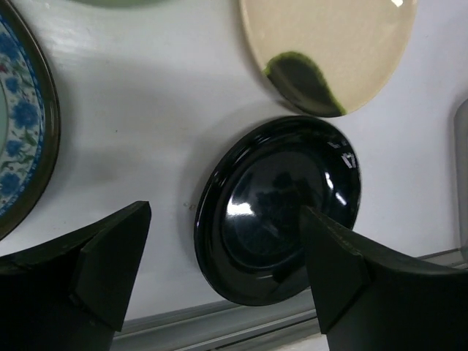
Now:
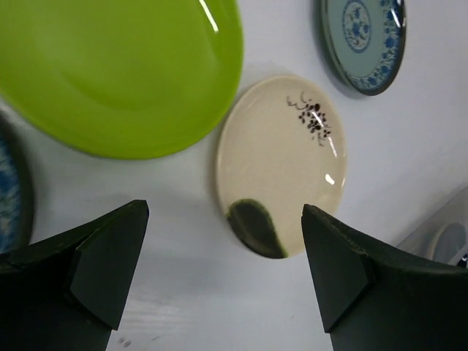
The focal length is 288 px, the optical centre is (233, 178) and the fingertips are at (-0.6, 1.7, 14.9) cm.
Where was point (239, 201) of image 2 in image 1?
[279, 56]
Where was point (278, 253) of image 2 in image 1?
[334, 111]
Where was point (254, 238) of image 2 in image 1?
[302, 97]
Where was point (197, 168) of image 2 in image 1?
[219, 12]
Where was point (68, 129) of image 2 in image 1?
out of view
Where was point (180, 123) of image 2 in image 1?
out of view
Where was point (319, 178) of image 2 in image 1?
[380, 8]
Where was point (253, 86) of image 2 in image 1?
out of view
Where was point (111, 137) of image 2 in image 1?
out of view
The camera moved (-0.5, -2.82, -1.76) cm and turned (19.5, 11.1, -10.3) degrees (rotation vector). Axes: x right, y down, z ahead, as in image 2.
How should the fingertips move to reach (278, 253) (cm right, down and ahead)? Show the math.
Same point in image 1: (334, 111)
Lens distortion: small
Without the rotation = (334, 111) rotated by (-19.5, -11.1, 10.3) degrees = (275, 224)
Parallax in y = 224 - 253 = -29 px
Pixels from centre = 224 - 178 = 46 px
Depth = (focal length * move down - pixels from centre * move ahead) / parallax = (288 * (-2.82) - 46 * (-1.76)) / (-29) = (-812.16 - (-80.96)) / (-29) = -731.2 / (-29) = 25.2 cm
Right of the camera = (x - centre x) * depth / focal length = (278 - 233) * 25.2 / 288 = 3.9 cm
Down from the camera = (y - centre y) * depth / focal length = (253 - 178) * 25.2 / 288 = 6.6 cm
From the fingertips = (right, down, depth) - fingertips = (3.9, 6.6, 25.2) - (-0.6, 1.7, 14.9) = (4.5, 4.9, 10.3) cm
Between the fingers? no
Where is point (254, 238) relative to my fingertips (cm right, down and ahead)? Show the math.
Same point in image 1: (302, 97)
Lens distortion: small
Without the rotation = (302, 97) rotated by (-19.5, -11.1, 10.3) degrees = (247, 206)
Parallax in y = 206 - 238 = -32 px
Pixels from centre = 206 - 178 = 28 px
Depth = (focal length * move down - pixels from centre * move ahead) / parallax = (288 * (-2.82) - 28 * (-1.76)) / (-32) = (-812.16 - (-49.28)) / (-32) = -762.88 / (-32) = 23.8 cm
Right of the camera = (x - centre x) * depth / focal length = (254 - 233) * 23.8 / 288 = 1.7 cm
Down from the camera = (y - centre y) * depth / focal length = (238 - 178) * 23.8 / 288 = 5.0 cm
From the fingertips = (right, down, depth) - fingertips = (1.7, 5.0, 23.8) - (-0.6, 1.7, 14.9) = (2.3, 3.3, 8.9) cm
Between the fingers? no
